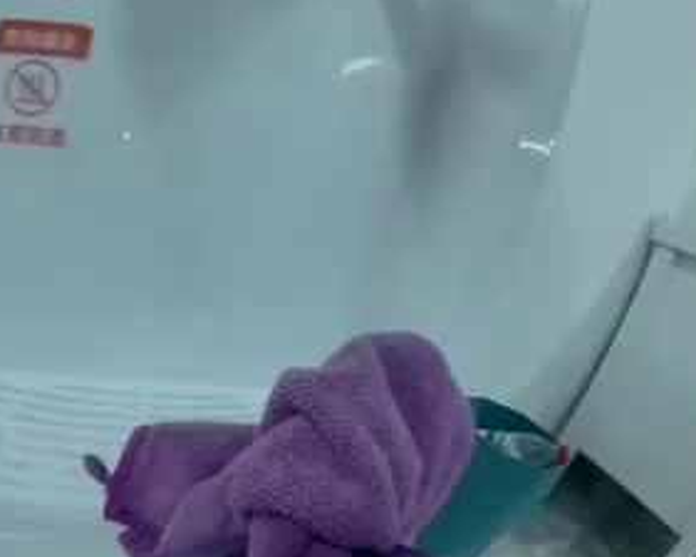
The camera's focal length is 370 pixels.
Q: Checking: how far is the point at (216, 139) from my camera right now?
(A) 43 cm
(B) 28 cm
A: (A)
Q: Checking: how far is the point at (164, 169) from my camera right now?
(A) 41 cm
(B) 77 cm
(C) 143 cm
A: (A)
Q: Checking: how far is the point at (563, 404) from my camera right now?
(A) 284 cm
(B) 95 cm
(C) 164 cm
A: (B)
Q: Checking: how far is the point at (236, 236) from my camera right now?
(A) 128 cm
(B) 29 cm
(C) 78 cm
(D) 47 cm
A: (D)
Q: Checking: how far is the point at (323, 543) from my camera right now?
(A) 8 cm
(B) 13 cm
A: (A)
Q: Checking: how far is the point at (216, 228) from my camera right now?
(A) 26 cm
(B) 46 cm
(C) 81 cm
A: (B)
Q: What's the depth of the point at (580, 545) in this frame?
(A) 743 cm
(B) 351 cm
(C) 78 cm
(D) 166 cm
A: (C)
